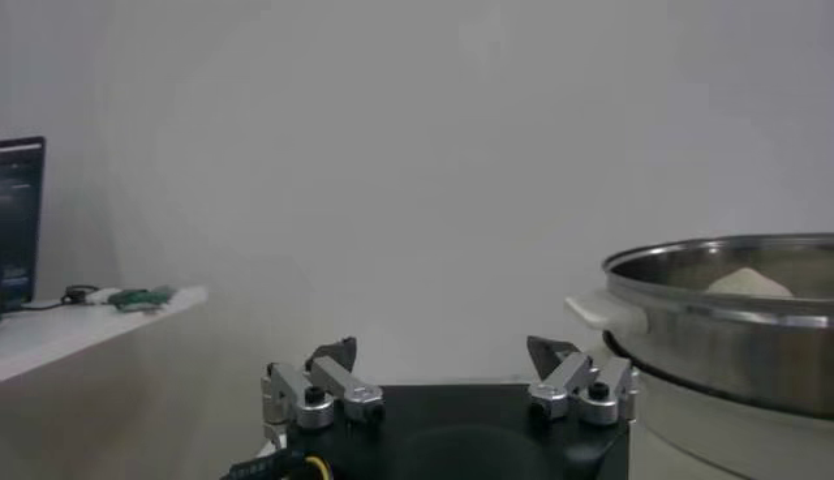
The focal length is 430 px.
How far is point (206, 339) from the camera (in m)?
0.752
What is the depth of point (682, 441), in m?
0.322
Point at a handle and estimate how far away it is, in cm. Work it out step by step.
Location: (601, 311)
Opposite edges: (564, 302), (647, 320)
Size in the image = sqrt((647 - 564)^2 + (320 - 302)^2) = 85 px
Actual size ≈ 7.6 cm
Depth = focal length * actual size / size in the image = 430 * 7.6 / 85 = 38.4 cm
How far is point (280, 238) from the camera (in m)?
0.715
